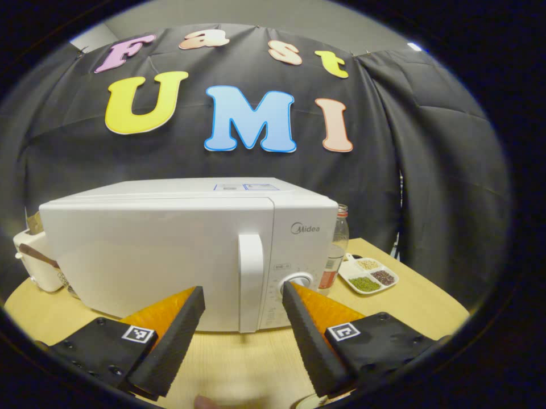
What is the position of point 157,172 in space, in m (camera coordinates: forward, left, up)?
(0.553, 0.411, 0.135)

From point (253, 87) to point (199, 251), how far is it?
0.775 meters

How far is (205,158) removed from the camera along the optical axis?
617 mm

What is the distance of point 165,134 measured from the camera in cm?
53.5

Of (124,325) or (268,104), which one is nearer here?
(124,325)

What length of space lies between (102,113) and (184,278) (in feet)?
2.545

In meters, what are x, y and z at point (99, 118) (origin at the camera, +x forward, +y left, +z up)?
(0.375, 0.643, 0.401)

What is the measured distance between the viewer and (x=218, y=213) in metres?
0.166

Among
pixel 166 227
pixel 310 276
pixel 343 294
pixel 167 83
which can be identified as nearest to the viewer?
pixel 166 227

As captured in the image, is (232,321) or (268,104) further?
(268,104)

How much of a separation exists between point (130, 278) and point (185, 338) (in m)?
0.150

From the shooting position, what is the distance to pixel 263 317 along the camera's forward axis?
0.225 meters

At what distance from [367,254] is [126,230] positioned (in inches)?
26.67

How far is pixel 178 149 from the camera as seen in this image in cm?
57.0

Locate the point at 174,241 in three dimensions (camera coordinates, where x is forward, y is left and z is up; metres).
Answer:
(0.161, 0.098, -0.043)

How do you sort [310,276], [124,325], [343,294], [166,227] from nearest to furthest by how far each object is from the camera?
1. [124,325]
2. [166,227]
3. [310,276]
4. [343,294]

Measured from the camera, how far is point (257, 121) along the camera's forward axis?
0.663 metres

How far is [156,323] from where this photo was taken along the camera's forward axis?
0.068m

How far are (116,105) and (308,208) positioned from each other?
0.795m

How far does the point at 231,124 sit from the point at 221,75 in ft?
0.902

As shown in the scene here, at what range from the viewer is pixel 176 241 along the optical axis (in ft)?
0.529

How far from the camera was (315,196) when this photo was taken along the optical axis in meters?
0.219

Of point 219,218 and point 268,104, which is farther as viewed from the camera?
point 268,104
